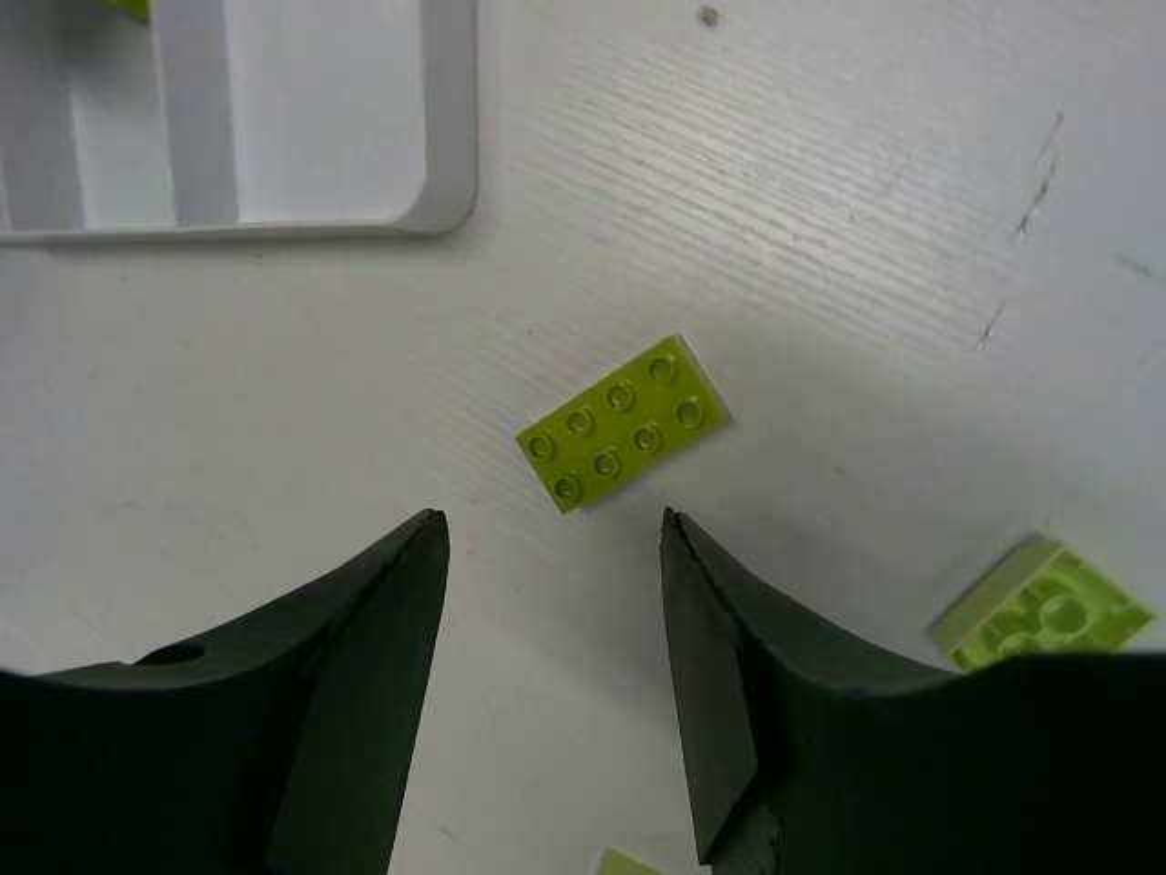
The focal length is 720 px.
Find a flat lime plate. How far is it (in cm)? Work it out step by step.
Pixel: (623, 425)
Edge pixels: (540, 478), (703, 374)
Span in the image = √((703 − 540)² + (478 − 374)²) = 193 px
Physical span ≈ 6.4 cm
Depth = focal length × physical span / span in the image = 720 × 6.4 / 193 = 23.9 cm
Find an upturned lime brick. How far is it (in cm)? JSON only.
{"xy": [1048, 622], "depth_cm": 20.1}
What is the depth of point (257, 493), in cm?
30.2
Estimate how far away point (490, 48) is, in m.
0.240
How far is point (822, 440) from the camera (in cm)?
23.2
